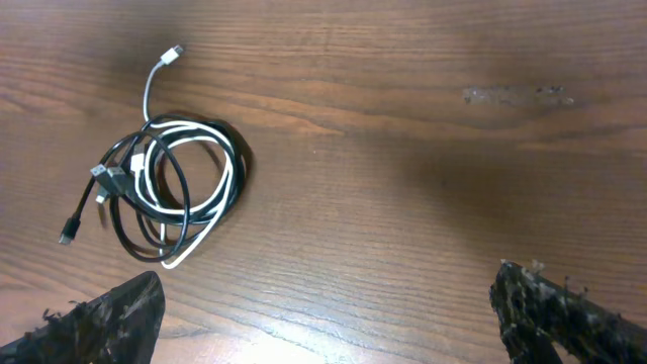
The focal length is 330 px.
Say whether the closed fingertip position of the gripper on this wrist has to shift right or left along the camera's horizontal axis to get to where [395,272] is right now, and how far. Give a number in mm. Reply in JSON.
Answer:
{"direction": "right", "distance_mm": 58}

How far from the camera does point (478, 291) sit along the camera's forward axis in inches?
9.31

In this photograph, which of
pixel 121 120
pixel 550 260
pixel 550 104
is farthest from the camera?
pixel 121 120

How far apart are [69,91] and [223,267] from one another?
27.8 centimetres

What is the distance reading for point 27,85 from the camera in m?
0.379

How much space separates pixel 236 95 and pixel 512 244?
0.884 feet

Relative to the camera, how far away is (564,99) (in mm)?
257

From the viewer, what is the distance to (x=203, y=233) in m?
0.282

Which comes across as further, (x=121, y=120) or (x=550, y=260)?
(x=121, y=120)

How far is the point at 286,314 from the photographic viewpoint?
0.850ft

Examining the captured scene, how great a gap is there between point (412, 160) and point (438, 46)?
0.356ft

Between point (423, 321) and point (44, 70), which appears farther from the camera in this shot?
point (44, 70)

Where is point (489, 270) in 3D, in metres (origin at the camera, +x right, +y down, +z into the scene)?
(0.124, 0.066, 0.238)

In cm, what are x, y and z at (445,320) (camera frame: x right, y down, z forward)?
(9.0, 10.1, 23.6)

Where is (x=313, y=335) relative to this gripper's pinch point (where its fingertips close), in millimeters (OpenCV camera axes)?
(-5, 84, 156)

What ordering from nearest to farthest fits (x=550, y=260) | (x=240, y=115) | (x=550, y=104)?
(x=550, y=260) → (x=550, y=104) → (x=240, y=115)

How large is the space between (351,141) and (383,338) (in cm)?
15.8

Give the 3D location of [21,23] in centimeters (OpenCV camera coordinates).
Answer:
(-37.4, -19.6, 40.8)

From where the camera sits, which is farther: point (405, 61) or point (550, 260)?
point (405, 61)

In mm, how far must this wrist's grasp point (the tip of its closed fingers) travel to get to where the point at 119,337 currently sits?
51

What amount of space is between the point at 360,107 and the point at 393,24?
0.088 m

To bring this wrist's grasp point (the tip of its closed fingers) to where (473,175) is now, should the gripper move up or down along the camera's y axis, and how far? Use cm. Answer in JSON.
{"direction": "up", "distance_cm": 3.9}

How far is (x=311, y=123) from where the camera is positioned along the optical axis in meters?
0.295

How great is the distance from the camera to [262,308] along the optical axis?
264mm

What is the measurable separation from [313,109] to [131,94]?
0.659 feet

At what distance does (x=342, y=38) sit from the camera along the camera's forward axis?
310 millimetres

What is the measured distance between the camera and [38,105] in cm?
36.8
